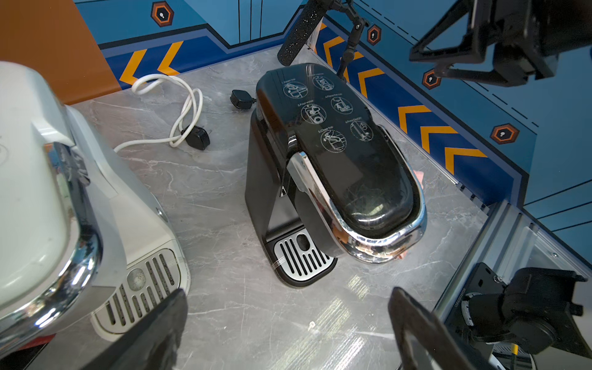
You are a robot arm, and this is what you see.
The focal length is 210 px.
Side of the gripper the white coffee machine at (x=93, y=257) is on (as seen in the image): left
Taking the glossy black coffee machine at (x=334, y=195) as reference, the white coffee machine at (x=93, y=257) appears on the left side in the photo.
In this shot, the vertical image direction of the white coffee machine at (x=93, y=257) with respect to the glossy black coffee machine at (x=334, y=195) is down.
